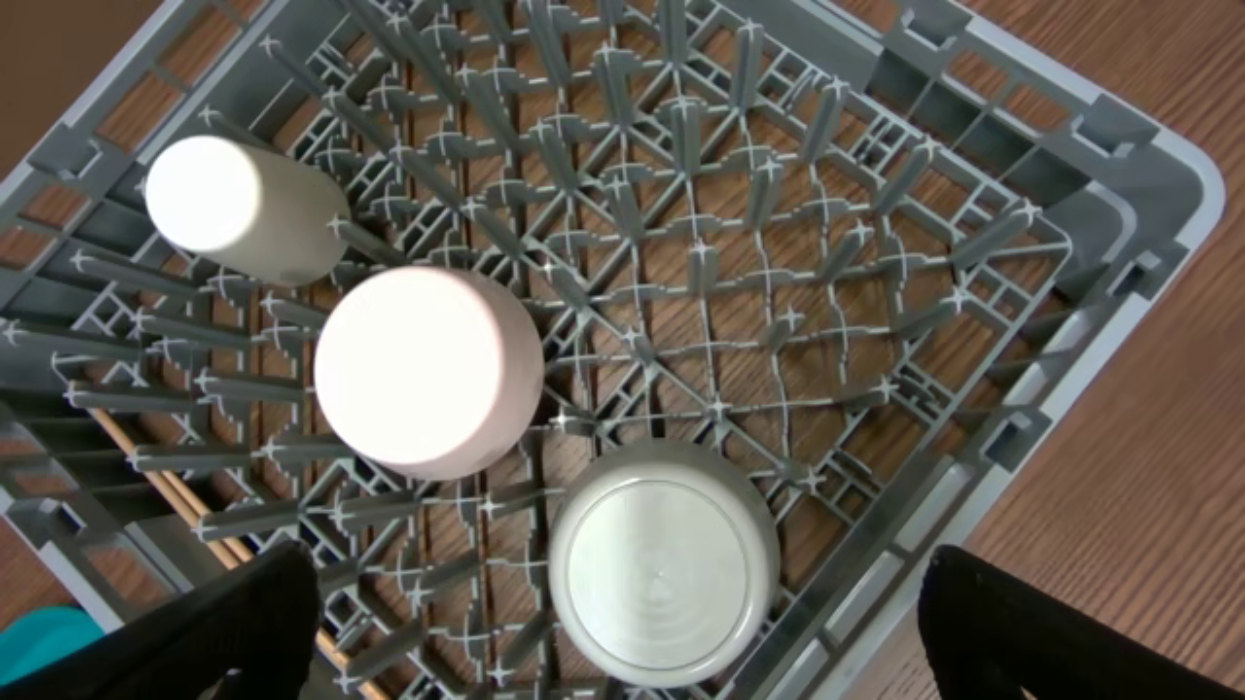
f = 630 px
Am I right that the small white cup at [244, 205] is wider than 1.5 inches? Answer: Yes
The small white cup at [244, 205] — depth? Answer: 11.9 inches
